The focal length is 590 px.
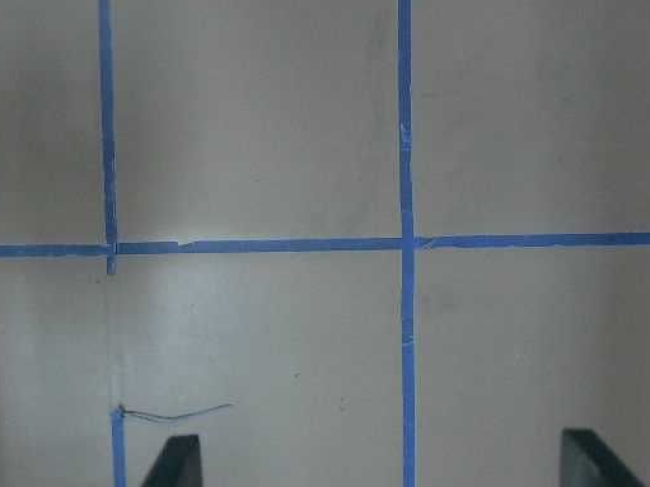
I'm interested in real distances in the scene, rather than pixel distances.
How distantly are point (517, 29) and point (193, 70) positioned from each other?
264 mm

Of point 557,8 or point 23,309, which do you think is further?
point 23,309

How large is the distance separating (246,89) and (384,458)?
33.0cm

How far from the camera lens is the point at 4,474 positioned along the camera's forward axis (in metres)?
0.516

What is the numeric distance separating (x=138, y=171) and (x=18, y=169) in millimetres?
100

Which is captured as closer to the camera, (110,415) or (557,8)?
(557,8)

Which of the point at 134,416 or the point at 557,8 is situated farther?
the point at 134,416

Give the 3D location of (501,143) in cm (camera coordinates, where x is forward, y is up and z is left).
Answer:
(48.1, 8.2, -14.5)

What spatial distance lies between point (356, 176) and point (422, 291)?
0.111 metres

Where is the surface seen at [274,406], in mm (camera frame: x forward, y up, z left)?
(505, -138, 43)

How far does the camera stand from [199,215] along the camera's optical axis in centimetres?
49.2

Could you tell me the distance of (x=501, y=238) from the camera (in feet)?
1.600

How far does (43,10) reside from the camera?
48.0 cm

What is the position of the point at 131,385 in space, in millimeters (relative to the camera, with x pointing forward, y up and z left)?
(506, -121, 164)

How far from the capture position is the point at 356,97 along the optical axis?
48.0 centimetres

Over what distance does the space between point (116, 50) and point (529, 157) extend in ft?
1.144

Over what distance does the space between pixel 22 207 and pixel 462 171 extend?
0.366 meters

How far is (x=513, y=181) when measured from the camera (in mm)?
483

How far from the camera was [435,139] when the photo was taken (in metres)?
0.482

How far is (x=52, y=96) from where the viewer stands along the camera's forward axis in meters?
0.486

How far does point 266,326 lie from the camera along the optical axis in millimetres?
499
